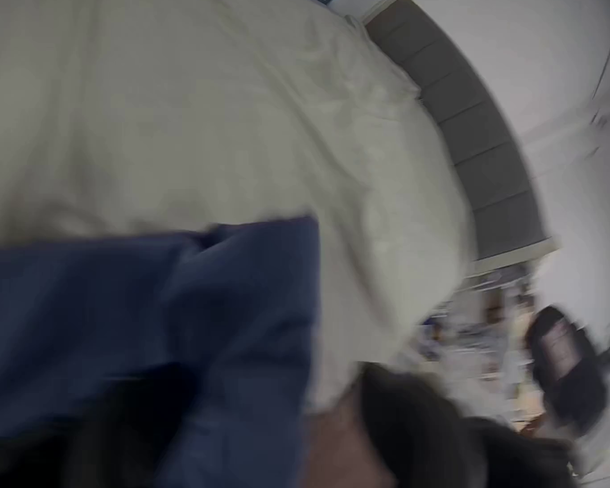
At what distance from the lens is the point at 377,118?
51.3 centimetres

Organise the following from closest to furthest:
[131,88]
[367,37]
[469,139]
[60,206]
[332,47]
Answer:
[60,206] → [131,88] → [332,47] → [469,139] → [367,37]

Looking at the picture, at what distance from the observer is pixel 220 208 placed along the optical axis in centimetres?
19.3

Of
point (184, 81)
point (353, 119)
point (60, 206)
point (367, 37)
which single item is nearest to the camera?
point (60, 206)

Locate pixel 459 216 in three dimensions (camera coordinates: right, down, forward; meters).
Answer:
(0.505, -0.090, 0.737)

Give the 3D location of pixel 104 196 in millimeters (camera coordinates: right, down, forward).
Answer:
(-126, -32, 125)

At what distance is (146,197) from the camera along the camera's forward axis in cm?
14.8

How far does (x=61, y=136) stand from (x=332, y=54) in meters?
0.532

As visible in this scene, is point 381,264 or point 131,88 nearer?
point 131,88

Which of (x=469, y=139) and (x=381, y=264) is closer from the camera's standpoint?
(x=381, y=264)

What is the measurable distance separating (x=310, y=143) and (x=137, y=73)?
0.207m

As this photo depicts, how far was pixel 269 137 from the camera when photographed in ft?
0.822

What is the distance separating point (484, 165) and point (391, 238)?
578mm

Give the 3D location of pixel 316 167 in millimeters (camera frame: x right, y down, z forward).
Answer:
(16, -92, 296)

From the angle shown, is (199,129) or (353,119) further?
(353,119)

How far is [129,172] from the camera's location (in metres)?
0.141

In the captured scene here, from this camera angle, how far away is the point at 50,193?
0.097 meters

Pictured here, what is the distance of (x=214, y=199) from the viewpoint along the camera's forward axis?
0.190m

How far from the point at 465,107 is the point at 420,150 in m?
0.297

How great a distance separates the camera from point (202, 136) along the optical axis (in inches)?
7.52

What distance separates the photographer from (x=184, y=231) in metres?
0.165

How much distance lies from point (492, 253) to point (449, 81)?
0.602m

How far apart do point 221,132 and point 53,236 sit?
16.3cm
